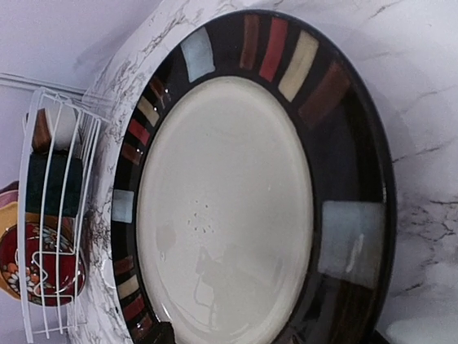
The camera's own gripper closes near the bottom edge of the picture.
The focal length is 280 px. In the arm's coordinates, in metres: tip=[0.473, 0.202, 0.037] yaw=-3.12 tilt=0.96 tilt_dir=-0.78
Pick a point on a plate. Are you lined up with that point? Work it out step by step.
Plate: at (254, 208)
Going straight down, the gripper lands at: (278, 327)
Error right in the picture ≈ -0.017 m
Error up in the picture ≈ 0.049 m
Picture right, in the arm's axes = (cos(yaw), sin(yaw)) = (cos(-3.12), sin(-3.12)) = (-1.000, -0.022)
Picture up, in the arm's axes = (-sin(yaw), cos(yaw)) = (0.022, -1.000)
Move = error right × picture right + error up × picture up = -0.017 × (-1.000, -0.022) + 0.049 × (0.022, -1.000) = (0.018, -0.049) m
Goal = tip + move = (0.473, 0.202) + (0.018, -0.049) = (0.491, 0.153) m
Distance to move = √(0.018² + (-0.049)²) = 0.052 m
Lined up (within 0.02 m)? 0.052 ≥ 0.02, so no
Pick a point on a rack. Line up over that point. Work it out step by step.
Rack: at (84, 142)
Going straight down, the gripper lands at: (278, 327)
Error right in the picture ≈ -0.336 m
Error up in the picture ≈ 0.168 m
Picture right, in the arm's axes = (cos(yaw), sin(yaw)) = (cos(-3.12), sin(-3.12)) = (-1.000, -0.022)
Picture up, in the arm's axes = (-sin(yaw), cos(yaw)) = (0.022, -1.000)
Move = error right × picture right + error up × picture up = -0.336 × (-1.000, -0.022) + 0.168 × (0.022, -1.000) = (0.340, -0.161) m
Goal = tip + move = (0.473, 0.202) + (0.340, -0.161) = (0.813, 0.041) m
Distance to move = √(0.340² + (-0.161)²) = 0.376 m
Lined up to begin with (within 0.02 m)? 0.376 ≥ 0.02, so no
